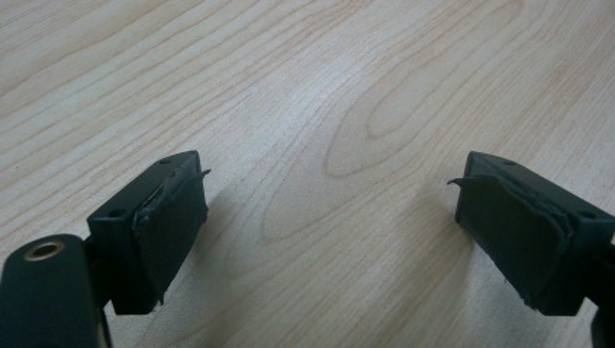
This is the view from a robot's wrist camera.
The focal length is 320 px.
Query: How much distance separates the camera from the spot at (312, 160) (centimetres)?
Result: Around 11.6 cm.
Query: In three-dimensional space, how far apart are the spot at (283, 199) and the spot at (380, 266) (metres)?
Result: Around 0.039 m.
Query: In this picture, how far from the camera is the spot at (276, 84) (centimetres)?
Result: Around 12.7 cm.
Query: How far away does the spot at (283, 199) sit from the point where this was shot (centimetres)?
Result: Around 11.0 cm.
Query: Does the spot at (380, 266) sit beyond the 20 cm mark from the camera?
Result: No.
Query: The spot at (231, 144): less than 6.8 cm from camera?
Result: No.
